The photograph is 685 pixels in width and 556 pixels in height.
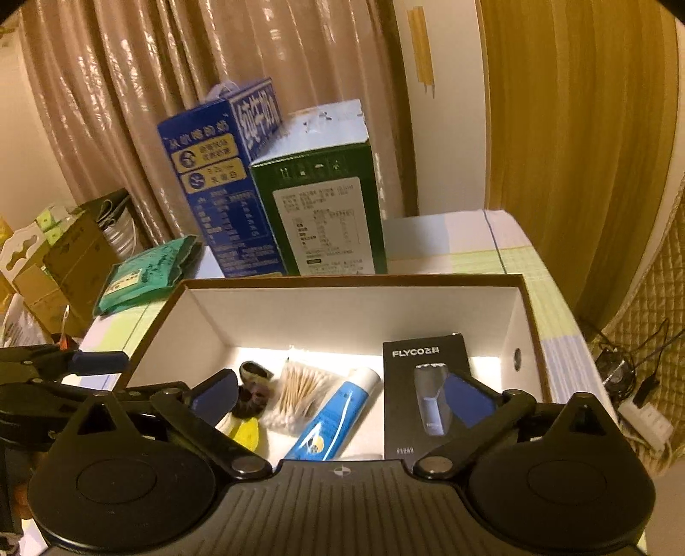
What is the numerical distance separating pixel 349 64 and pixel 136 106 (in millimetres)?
960

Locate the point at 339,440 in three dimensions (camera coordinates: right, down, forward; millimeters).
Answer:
(-2, 133, 274)

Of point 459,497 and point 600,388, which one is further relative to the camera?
point 600,388

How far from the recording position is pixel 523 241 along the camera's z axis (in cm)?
44.5

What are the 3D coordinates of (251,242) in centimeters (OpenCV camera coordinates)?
(-11.2, -6.6, 38.4)

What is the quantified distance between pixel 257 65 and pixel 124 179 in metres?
0.843

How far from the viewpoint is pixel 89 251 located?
1.004 metres

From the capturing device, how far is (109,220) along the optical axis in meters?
1.141

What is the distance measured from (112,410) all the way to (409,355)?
0.258m

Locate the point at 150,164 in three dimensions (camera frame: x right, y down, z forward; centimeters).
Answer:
(-91.1, -63.0, 124.0)

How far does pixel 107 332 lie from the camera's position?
1.562 feet

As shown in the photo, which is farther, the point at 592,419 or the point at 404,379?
the point at 404,379

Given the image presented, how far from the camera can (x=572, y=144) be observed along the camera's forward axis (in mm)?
411

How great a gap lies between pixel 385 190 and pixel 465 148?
0.786 meters

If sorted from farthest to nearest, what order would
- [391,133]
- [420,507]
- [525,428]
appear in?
[391,133], [525,428], [420,507]

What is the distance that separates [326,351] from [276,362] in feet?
0.213

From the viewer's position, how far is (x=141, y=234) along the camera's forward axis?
1.409 metres

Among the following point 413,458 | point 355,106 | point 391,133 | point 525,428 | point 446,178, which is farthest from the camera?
point 391,133

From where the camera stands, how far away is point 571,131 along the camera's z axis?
39.4 cm

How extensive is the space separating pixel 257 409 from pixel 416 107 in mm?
1066

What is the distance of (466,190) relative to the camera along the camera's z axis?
0.629 meters

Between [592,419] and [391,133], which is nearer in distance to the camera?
[592,419]

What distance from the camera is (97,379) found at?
0.397 metres
